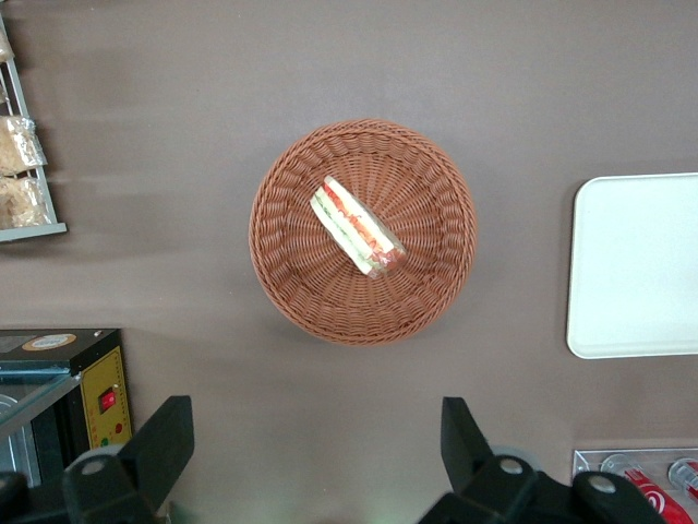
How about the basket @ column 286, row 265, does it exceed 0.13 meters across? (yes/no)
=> yes
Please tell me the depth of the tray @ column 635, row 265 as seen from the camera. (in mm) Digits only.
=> 603
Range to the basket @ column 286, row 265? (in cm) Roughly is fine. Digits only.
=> 59
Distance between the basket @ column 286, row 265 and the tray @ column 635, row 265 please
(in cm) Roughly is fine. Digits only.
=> 50
